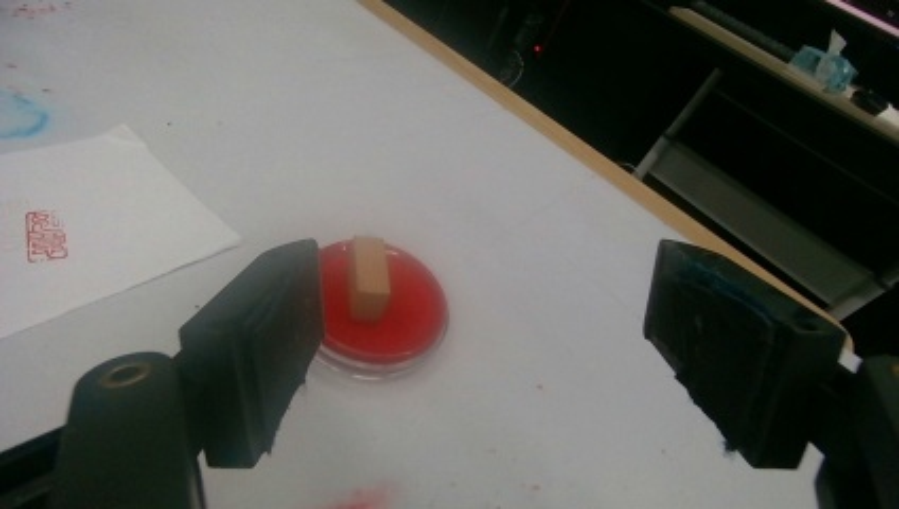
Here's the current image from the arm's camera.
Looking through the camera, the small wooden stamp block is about 8 inches away.
